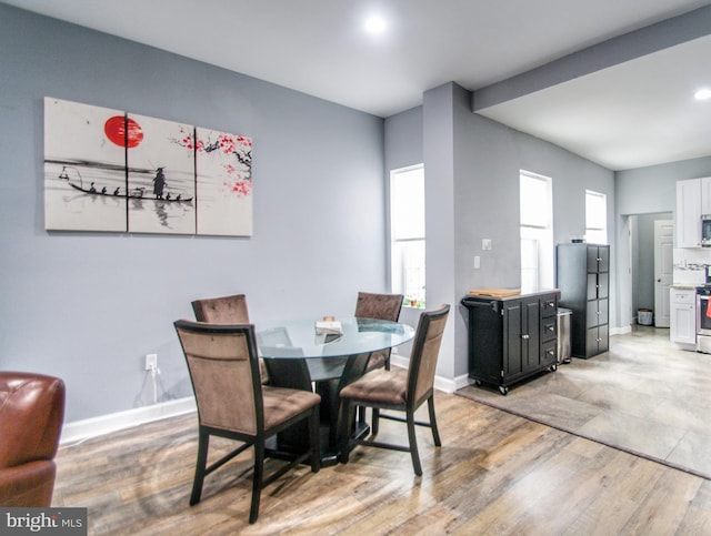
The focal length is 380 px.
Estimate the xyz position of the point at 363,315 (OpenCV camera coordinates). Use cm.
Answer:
(8, 45, 351)

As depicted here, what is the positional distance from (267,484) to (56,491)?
3.96ft

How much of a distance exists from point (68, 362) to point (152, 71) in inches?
89.3

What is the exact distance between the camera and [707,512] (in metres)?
1.87

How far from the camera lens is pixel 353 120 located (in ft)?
13.9

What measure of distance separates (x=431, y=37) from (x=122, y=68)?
2.33 m

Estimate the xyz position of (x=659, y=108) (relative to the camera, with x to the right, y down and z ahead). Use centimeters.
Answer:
(303, -160, 374)

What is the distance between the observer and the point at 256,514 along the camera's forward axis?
180 centimetres

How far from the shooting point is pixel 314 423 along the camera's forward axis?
7.07 ft

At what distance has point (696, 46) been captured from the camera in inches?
102

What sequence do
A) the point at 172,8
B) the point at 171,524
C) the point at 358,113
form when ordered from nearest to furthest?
the point at 171,524 < the point at 172,8 < the point at 358,113

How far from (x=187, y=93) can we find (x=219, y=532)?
309 cm

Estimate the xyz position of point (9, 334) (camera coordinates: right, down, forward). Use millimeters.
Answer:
(-2258, 435, 2447)

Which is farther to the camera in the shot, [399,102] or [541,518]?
[399,102]

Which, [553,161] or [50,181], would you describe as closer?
[50,181]

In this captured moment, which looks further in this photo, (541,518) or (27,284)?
(27,284)

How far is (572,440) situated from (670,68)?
115 inches

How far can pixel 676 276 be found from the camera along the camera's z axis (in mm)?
5707

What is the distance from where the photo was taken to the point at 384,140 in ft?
14.9

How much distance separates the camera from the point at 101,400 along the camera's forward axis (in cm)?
275

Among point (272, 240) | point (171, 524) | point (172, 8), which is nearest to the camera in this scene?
point (171, 524)

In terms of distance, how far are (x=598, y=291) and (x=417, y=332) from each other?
3.93 meters

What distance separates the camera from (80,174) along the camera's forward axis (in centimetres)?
264
